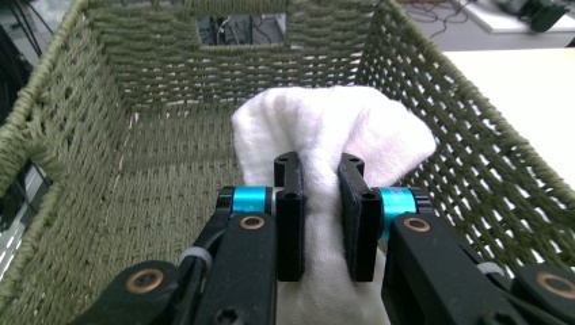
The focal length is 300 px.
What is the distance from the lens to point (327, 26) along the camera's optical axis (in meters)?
0.28

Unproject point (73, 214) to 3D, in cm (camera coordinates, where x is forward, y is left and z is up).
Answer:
(18.8, 13.8, -3.4)

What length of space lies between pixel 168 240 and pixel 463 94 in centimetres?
22.3

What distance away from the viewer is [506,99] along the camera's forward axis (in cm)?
37.1

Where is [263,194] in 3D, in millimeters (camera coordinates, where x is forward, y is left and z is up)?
(85, 7, -9)

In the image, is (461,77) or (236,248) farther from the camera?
(461,77)

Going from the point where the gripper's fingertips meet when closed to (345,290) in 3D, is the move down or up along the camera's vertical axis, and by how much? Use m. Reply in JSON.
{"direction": "down", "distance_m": 0.029}

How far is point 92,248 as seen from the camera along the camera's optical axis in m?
0.21

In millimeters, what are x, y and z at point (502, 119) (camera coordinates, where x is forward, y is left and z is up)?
(154, -113, 22)

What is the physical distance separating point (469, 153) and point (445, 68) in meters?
0.06

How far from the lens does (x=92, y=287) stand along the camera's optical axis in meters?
0.20

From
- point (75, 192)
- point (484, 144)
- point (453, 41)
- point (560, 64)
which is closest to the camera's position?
point (484, 144)

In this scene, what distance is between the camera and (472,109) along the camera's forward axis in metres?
0.17

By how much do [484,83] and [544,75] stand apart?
0.10 m

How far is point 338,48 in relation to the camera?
296mm

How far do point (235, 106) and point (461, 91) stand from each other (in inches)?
8.49

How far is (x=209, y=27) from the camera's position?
1377 millimetres

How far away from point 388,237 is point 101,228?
0.736 feet

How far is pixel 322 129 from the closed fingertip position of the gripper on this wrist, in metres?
0.02

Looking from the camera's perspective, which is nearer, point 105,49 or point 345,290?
point 345,290

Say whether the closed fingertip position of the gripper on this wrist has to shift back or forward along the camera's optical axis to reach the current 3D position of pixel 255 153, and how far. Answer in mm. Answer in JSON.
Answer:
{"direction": "forward", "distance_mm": 24}

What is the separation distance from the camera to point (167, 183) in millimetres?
253

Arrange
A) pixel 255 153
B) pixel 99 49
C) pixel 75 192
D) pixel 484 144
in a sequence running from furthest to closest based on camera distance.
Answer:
pixel 99 49 → pixel 75 192 → pixel 484 144 → pixel 255 153

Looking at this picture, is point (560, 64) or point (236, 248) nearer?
point (236, 248)

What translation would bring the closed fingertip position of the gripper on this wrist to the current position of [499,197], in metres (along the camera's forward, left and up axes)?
(0.042, -0.103, -0.011)

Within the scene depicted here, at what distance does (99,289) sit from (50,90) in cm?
13.1

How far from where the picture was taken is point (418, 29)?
0.22 meters
